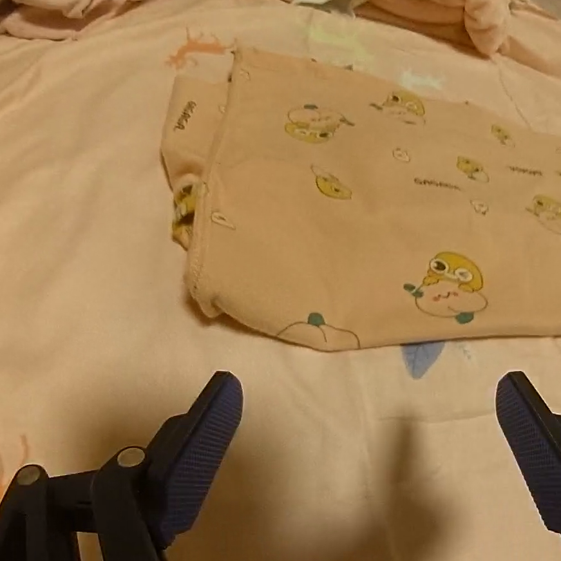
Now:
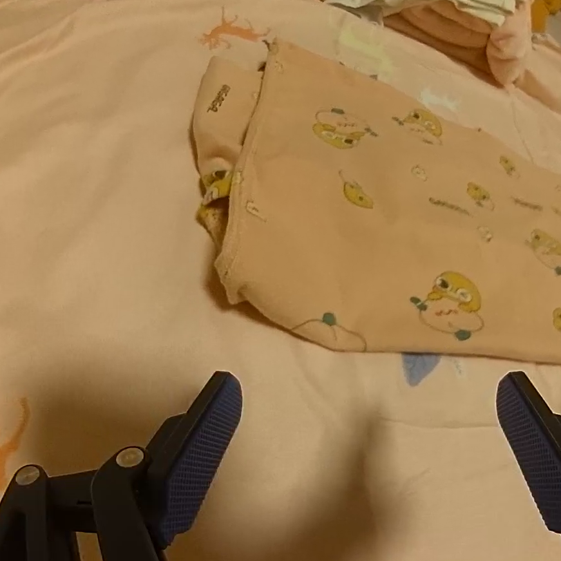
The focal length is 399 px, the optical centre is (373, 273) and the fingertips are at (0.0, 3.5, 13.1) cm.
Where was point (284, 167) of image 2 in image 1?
[250, 172]
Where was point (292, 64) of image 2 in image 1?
[258, 69]
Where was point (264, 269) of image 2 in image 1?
[237, 278]
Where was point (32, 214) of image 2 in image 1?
[14, 259]
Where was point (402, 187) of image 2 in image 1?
[382, 172]
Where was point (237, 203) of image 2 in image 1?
[202, 215]
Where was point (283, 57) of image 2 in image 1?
[247, 64]
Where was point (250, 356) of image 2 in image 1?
[237, 367]
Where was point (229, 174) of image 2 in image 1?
[195, 188]
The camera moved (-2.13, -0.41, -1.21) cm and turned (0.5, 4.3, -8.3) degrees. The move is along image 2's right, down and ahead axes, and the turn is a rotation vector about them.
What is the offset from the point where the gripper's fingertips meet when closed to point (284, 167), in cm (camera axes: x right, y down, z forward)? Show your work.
In image 1: (250, 172)
Lens distortion: small
With the camera's turn undone = (250, 172) rotated by (-0.5, -4.3, 8.3) degrees = (233, 154)
Disparity in x = 233 - 284 = -51 px
Pixels from centre = 233 - 373 = -140 px
Depth = (focal length * move right - pixels from centre * move ahead) / disparity = (399 * (-2.13) - (-140) * (-1.21)) / (-51) = (-849.87 - 169.4) / (-51) = -1019.27 / (-51) = 20.0 cm
Right of the camera: about -4.6 cm
Down from the camera: about -5.5 cm
From the fingertips = (right, down, depth) - fingertips = (-4.6, -5.5, 20.0) - (0.0, 3.5, 13.1) = (-4.6, -9.0, 6.9) cm
Between the fingers? no
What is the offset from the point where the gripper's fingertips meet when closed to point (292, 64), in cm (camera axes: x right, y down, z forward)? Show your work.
In image 1: (258, 69)
Lens distortion: large, but it has little effect on this depth
With the camera's turn undone = (258, 69) rotated by (-0.5, -4.3, 8.3) degrees = (257, 52)
Disparity in x = 257 - 292 = -35 px
Pixels from centre = 257 - 373 = -116 px
Depth = (focal length * move right - pixels from centre * move ahead) / disparity = (399 * (-2.13) - (-116) * (-1.21)) / (-35) = (-849.87 - 140.36) / (-35) = -990.23 / (-35) = 28.3 cm
Right of the camera: about -6.5 cm
Down from the camera: about -16.7 cm
From the fingertips = (right, down, depth) - fingertips = (-6.5, -16.7, 28.3) - (0.0, 3.5, 13.1) = (-6.5, -20.2, 15.2) cm
Between the fingers? no
